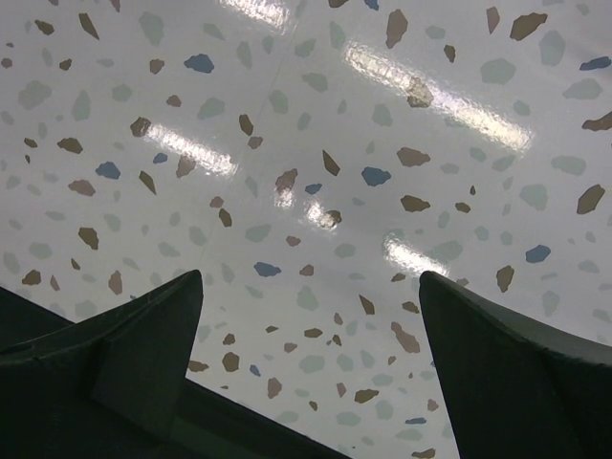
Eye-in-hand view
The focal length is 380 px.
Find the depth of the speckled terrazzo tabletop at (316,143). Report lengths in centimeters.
24.7
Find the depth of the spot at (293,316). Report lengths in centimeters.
28.6
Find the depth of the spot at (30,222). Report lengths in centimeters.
29.0
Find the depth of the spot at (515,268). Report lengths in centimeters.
25.5
